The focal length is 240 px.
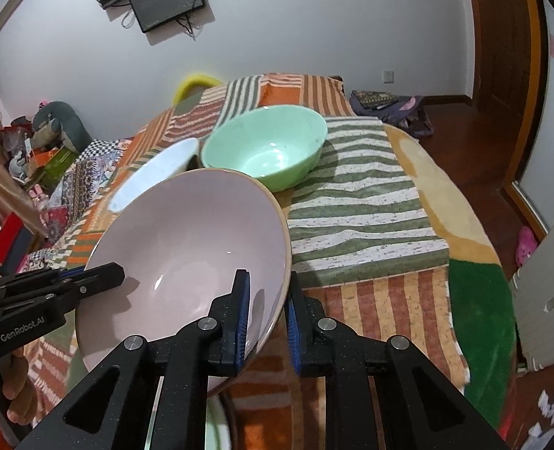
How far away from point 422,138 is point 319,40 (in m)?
0.873

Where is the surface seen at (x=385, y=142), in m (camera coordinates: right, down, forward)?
(0.142, -0.106, 0.275)

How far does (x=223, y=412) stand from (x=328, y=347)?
0.118 m

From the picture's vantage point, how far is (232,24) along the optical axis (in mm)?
998

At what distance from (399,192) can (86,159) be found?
111.1 centimetres

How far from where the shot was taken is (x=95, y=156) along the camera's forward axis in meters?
0.772

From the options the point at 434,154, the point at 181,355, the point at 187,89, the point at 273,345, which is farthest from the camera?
the point at 187,89

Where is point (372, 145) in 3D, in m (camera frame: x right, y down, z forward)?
(0.120, -0.098, 0.270)

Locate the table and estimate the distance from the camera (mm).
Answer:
(366,215), 208 mm

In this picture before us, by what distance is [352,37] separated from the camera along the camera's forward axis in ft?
3.637

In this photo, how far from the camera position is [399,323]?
14.5 cm

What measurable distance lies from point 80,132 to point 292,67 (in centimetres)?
152.1

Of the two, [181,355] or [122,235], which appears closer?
[181,355]

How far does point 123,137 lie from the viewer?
1401 millimetres

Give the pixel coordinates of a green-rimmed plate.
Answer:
(217, 436)

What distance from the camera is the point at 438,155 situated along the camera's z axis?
3.680 feet

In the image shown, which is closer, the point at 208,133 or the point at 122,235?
the point at 122,235

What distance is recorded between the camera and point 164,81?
3.899 feet

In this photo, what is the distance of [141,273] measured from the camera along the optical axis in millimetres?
171
